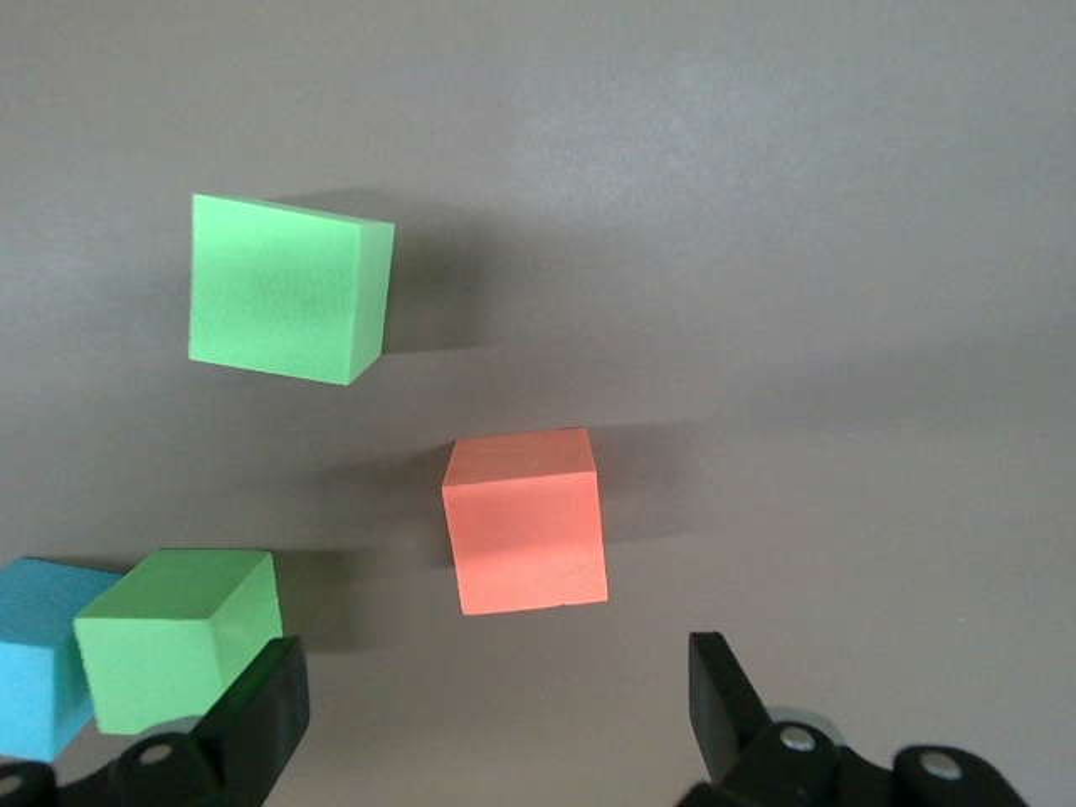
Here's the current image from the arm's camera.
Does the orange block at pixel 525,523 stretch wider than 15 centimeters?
Nope.
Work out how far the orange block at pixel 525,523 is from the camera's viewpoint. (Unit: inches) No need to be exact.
10 inches.
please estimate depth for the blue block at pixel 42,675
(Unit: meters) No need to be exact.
About 0.28 meters from the camera.
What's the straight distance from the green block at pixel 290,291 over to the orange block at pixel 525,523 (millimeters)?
The distance is about 126 millimeters.
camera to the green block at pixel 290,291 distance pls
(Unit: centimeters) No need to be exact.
Roughly 23 centimeters from the viewpoint.
